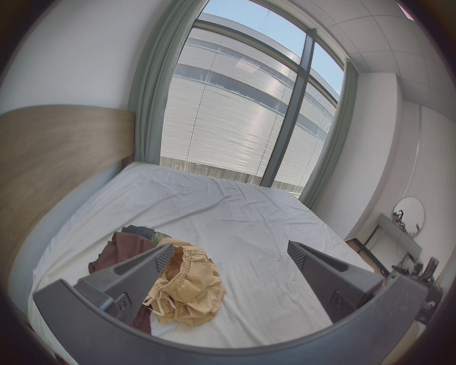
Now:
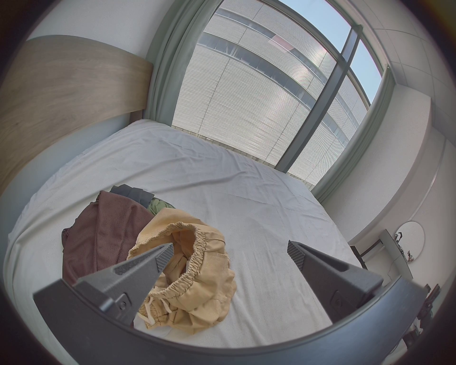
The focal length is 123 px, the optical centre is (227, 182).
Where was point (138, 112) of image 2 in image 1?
[128, 157]
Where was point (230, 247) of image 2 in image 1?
[218, 261]
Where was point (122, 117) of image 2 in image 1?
[116, 164]
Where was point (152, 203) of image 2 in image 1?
[154, 236]
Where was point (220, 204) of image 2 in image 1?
[207, 228]
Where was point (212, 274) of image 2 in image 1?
[197, 275]
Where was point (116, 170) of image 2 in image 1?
[121, 213]
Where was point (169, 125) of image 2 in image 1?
[158, 163]
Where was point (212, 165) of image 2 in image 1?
[199, 196]
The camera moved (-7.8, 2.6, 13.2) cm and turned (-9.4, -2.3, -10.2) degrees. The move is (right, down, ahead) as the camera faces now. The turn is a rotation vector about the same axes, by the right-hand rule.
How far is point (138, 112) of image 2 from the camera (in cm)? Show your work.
Match in image 1: (128, 157)
Lens distortion: too large to triangulate
Depth by eye: about 79.9 cm
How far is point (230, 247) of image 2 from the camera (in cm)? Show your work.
Match in image 1: (218, 261)
Lens distortion: too large to triangulate
Depth by eye: about 37.9 cm
